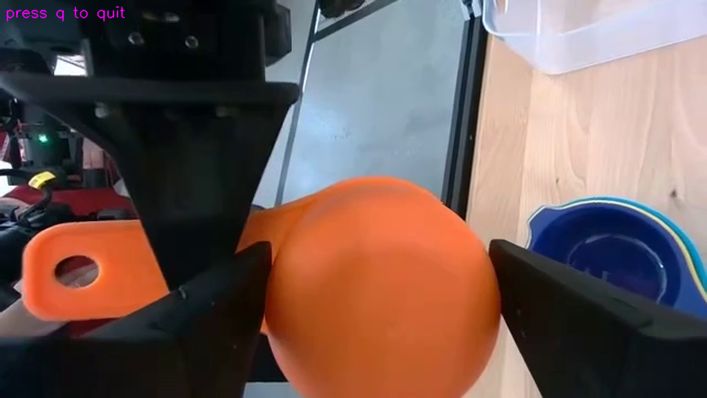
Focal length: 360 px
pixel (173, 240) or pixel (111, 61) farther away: pixel (173, 240)
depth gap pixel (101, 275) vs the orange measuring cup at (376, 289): 0.024 metres
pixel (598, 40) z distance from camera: 0.259 metres
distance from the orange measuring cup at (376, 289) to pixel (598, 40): 0.279 metres
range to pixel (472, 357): 0.090 metres
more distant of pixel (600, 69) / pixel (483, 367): pixel (600, 69)
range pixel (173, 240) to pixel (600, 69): 0.320 metres
